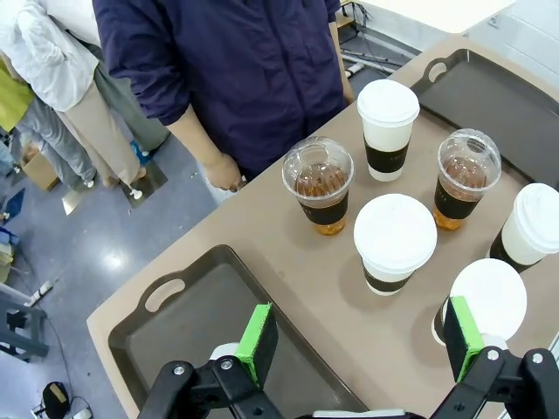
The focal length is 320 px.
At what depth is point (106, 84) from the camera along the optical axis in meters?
1.464

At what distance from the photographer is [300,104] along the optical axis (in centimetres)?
63.9

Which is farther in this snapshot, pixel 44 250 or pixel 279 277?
pixel 44 250

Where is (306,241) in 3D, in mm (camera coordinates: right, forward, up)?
(44, 514, -45)

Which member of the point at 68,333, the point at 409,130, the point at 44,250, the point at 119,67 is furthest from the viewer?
the point at 44,250

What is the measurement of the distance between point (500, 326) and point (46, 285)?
2.340 m

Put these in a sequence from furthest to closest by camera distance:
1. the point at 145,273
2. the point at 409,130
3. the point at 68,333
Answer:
1. the point at 68,333
2. the point at 145,273
3. the point at 409,130

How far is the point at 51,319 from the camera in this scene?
5.209ft

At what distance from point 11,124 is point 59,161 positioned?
609mm

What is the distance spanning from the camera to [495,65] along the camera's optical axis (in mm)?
597

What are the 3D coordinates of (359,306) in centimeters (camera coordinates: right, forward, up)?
(11.8, 44.2, -13.6)

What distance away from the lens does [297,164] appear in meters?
0.392

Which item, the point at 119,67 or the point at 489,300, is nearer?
the point at 489,300

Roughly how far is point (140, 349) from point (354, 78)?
6.938 feet

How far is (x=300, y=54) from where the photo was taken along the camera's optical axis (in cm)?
55.7

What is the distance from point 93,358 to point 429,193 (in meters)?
1.762

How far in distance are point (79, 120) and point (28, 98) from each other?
17.94 inches

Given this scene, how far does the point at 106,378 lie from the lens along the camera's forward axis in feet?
4.350

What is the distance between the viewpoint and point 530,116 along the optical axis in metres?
0.520

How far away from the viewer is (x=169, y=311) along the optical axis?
1.656 feet

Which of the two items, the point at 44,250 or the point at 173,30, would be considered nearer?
the point at 173,30

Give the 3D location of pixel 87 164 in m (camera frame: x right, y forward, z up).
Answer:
(-1.411, 2.024, 0.365)

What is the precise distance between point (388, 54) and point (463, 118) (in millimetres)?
1915
